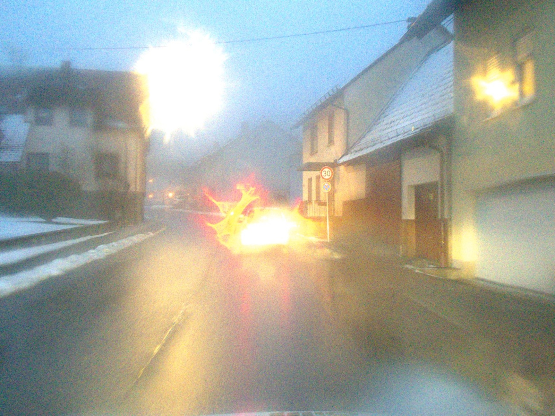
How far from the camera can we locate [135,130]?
112ft

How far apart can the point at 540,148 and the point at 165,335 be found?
301 inches

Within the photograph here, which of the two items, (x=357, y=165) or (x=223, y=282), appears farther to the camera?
(x=357, y=165)

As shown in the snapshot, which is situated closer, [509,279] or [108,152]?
[509,279]

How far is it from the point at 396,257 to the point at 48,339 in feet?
41.3

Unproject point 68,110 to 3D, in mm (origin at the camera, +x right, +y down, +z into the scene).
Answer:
(-12397, -5498, 33388)

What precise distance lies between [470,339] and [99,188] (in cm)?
3022

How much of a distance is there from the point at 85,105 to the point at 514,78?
2774 cm

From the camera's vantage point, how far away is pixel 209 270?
515 inches

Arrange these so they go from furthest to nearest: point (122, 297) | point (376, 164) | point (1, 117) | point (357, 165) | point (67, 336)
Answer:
point (1, 117), point (357, 165), point (376, 164), point (122, 297), point (67, 336)

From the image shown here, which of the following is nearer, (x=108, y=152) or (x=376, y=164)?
(x=376, y=164)

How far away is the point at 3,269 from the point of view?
12.2m

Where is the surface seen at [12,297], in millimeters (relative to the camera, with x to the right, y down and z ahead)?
(-4523, 1459, 9632)

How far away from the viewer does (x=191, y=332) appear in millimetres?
6805

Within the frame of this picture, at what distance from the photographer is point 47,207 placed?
24837 mm

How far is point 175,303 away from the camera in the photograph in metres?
8.80

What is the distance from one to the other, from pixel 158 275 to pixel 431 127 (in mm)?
8351

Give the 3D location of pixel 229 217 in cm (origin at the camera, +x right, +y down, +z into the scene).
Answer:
(-254, 50, 2997)

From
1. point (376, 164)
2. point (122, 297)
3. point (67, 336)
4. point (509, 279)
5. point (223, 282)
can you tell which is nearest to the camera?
point (67, 336)

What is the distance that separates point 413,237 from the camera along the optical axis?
17.5 m

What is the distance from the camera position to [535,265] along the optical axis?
11.3 metres

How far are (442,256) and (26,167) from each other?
85.6 ft

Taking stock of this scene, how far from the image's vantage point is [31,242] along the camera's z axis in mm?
16341
